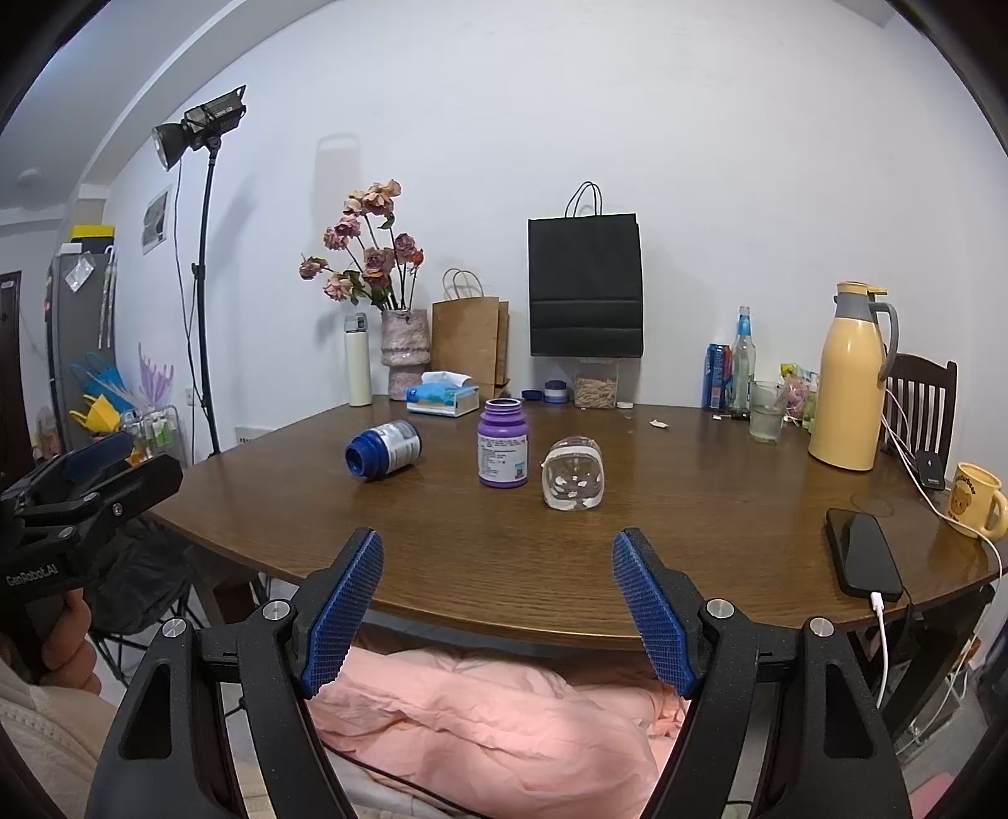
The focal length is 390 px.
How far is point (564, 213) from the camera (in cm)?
86.6
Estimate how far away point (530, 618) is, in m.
0.244
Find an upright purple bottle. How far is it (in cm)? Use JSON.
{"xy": [501, 444], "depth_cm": 44.8}
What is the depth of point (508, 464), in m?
0.453
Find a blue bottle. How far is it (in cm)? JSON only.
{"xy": [383, 457], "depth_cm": 47.1}
